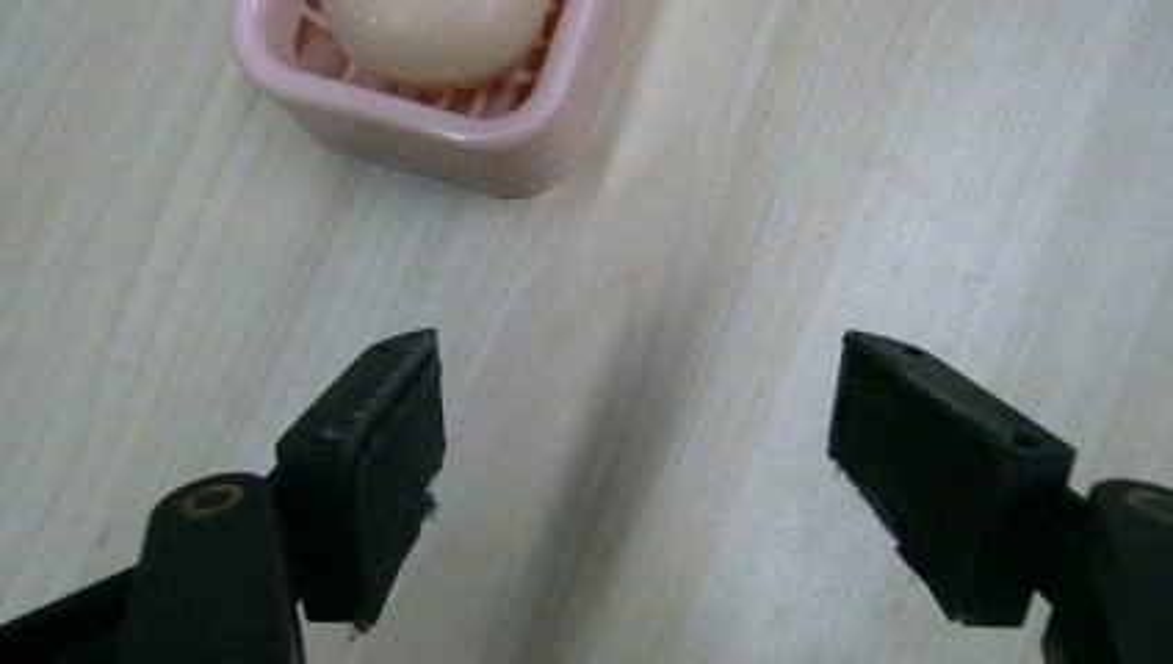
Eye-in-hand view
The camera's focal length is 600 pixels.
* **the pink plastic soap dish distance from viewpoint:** 0.133 m
